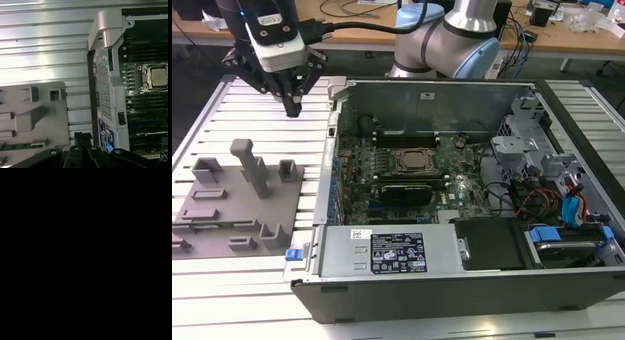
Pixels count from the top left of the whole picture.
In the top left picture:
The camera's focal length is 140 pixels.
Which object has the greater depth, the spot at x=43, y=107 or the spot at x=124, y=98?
the spot at x=43, y=107
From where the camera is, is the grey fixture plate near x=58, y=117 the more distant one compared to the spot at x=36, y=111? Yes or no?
yes
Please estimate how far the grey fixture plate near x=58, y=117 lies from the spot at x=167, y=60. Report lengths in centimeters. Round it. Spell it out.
thirty-two centimetres
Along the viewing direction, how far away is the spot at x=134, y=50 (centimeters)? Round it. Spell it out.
thirty-seven centimetres
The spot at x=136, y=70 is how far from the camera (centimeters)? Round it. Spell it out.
thirty-seven centimetres
